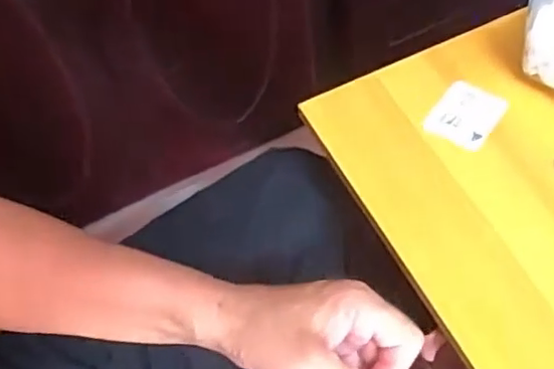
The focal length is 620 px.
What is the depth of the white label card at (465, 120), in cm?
52.2
